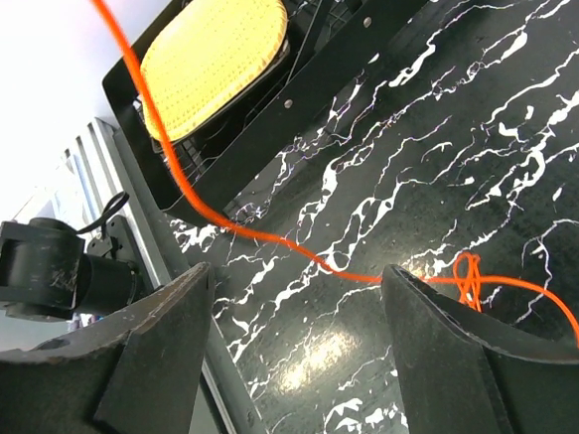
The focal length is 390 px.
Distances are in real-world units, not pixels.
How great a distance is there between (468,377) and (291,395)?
0.907 feet

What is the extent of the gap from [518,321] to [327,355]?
144mm

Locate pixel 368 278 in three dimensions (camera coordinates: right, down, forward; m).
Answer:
(0.065, 0.051, 0.317)

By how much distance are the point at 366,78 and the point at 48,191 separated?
0.528m

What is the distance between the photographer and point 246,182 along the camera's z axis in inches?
14.96

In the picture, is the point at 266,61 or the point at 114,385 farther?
the point at 266,61

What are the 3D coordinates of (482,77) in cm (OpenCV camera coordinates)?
(16.1, -11.6, 31.9)

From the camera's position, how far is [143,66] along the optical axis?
0.502 m

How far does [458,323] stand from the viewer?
0.285 feet

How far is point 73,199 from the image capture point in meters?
0.577

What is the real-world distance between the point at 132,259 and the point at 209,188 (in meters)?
0.165

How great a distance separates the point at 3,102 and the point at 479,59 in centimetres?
59.8

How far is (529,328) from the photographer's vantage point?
249 millimetres

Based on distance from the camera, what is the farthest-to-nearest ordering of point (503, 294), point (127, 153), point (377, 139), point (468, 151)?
point (127, 153) > point (377, 139) > point (468, 151) > point (503, 294)

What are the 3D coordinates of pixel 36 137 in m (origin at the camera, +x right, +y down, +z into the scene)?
(-0.385, -0.121, 0.600)

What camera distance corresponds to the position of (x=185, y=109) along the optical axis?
1.426 ft

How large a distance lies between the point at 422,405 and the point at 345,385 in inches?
8.57

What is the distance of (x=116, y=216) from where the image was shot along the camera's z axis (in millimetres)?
497

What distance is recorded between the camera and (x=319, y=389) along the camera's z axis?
309 millimetres

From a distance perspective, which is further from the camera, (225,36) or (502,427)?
(225,36)

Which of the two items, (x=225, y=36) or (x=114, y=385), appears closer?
(x=114, y=385)

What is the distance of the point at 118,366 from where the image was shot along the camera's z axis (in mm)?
72

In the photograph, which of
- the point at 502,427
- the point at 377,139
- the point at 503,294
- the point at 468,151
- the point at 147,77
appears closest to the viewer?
the point at 502,427
